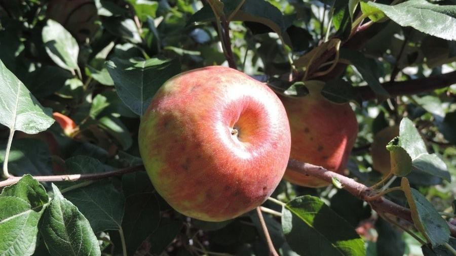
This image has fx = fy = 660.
Could you tell me the width of the ripe red apple seen at (214,142)?
roughly 73 millimetres
The green leaf seen at (140,79) or the ripe red apple seen at (214,142): which one is nearer the camera?
the ripe red apple
What would you say the width of the green leaf seen at (140,79) is?
roughly 39 millimetres
